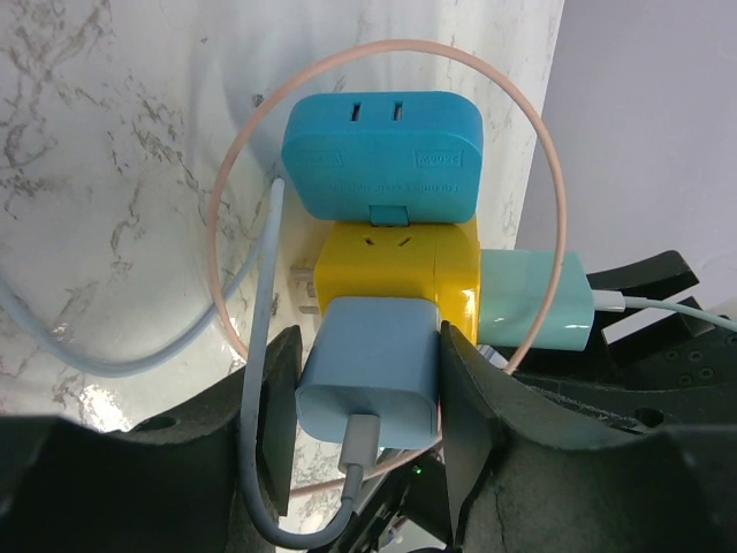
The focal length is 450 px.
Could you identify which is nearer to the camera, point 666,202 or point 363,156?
point 363,156

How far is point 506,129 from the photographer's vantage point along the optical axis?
0.36 metres

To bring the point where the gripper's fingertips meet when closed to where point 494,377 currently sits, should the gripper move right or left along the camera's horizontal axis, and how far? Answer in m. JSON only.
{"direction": "right", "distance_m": 0.027}

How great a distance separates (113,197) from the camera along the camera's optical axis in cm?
12.2

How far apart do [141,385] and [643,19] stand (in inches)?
18.87

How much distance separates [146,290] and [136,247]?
1.6 centimetres

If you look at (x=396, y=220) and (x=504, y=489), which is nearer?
(x=504, y=489)

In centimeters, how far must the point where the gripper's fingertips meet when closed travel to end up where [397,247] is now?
3.3

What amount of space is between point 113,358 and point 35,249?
4.3 centimetres

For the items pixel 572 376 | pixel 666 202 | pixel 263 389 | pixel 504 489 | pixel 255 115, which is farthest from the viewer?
pixel 666 202

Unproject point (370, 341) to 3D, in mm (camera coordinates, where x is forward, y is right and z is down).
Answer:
(133, -1, 19)

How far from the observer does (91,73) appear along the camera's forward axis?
10.8 cm

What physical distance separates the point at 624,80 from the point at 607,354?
32.6 cm

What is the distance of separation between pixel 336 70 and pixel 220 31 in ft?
0.18

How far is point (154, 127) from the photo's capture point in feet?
0.41

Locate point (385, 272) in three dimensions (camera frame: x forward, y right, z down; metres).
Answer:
(0.152, 0.003, -0.002)

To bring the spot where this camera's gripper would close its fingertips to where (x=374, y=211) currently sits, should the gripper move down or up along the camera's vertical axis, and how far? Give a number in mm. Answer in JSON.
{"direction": "up", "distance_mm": 43}

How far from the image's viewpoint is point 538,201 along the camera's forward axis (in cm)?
53.7

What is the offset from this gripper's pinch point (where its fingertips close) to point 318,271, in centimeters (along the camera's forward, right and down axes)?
(0.4, -1.8, -2.1)

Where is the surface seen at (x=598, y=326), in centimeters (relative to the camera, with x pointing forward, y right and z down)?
(23.2, 11.5, 2.5)

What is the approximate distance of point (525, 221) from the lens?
0.56 meters

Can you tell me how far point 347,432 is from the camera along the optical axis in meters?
0.12

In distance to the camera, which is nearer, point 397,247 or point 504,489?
point 504,489

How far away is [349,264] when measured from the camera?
15.3 centimetres

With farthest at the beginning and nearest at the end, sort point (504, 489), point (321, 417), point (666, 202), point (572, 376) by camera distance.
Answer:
1. point (666, 202)
2. point (572, 376)
3. point (321, 417)
4. point (504, 489)

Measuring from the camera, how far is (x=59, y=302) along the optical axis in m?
0.12

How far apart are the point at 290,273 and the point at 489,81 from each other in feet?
0.67
